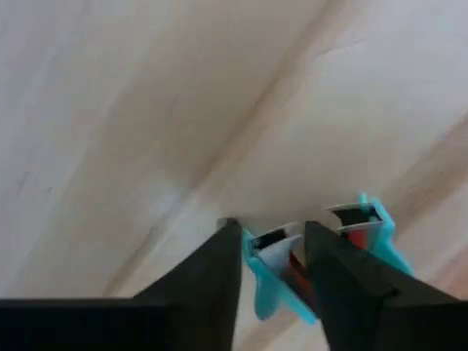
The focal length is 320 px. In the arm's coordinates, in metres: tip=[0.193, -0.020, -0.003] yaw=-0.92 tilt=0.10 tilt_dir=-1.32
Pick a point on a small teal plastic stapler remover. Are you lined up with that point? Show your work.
Small teal plastic stapler remover: pixel (272, 255)
Spot straight below the gripper: (274, 235)
Gap right in the image ≈ -0.002 m
Gap up in the image ≈ -0.003 m
Image right, in the arm's axes = (cos(yaw), sin(yaw)) = (cos(-0.92), sin(-0.92)) = (0.606, -0.796)
Image up, in the arm's axes = (-sin(yaw), cos(yaw)) = (0.796, 0.606)
Move = gap right × image right + gap up × image up = -0.002 × (0.606, -0.796) + (-0.003) × (0.796, 0.606) = (-0.004, 0.000) m
Target = tip + move = (0.193, -0.020) + (-0.004, 0.000) = (0.189, -0.020) m
Distance to move = √((-0.004)² + 0.000²) = 0.004 m
Lined up (within 0.02 m)? 0.004 < 0.02, so yes
